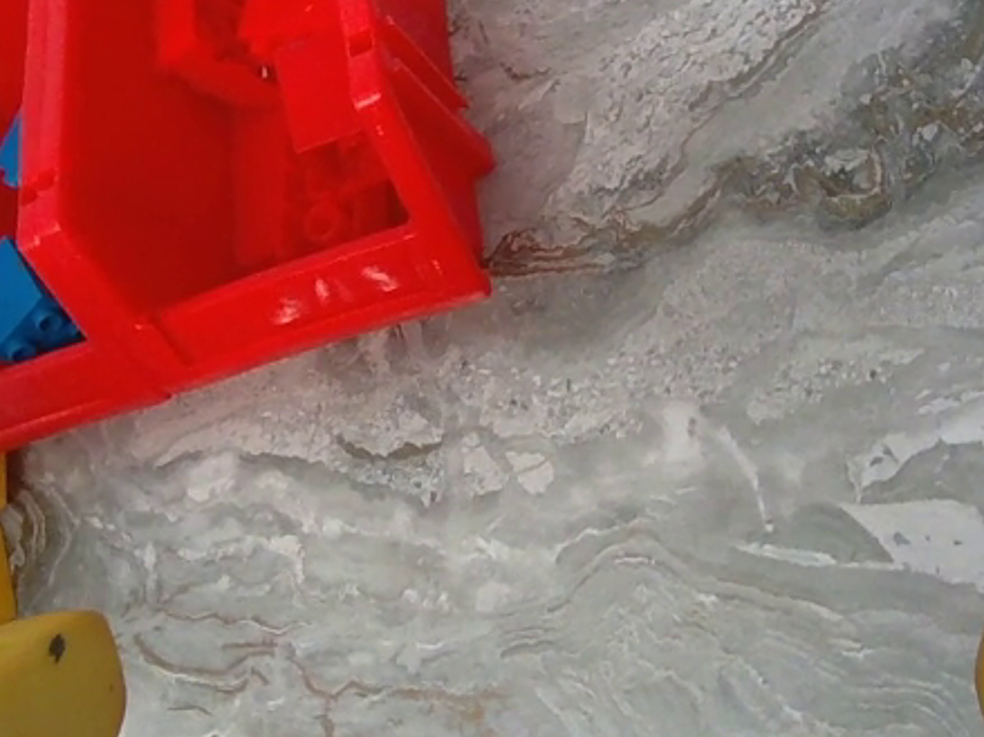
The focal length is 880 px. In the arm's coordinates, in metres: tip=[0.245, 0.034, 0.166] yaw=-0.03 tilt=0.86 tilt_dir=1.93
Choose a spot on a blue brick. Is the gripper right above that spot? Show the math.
Blue brick: at (16, 316)
Going straight down, the gripper lands at: (788, 628)
Error right in the image ~ -0.261 m
Error up in the image ~ 0.112 m
Image right, in the arm's axes = (cos(yaw), sin(yaw)) = (cos(-0.03), sin(-0.03)) = (1.000, -0.030)
Image up, in the arm's axes = (-sin(yaw), cos(yaw)) = (0.030, 1.000)
Move = error right * image right + error up * image up = -0.261 * (1.000, -0.030) + 0.112 * (0.030, 1.000) = (-0.258, 0.120) m
New position = tip + move = (0.245, 0.034) + (-0.258, 0.120) = (-0.013, 0.154) m
Distance to move = sqrt((-0.258)**2 + 0.120**2) = 0.285 m
Lined up (within 0.02 m)? 0.285 >= 0.02, so no
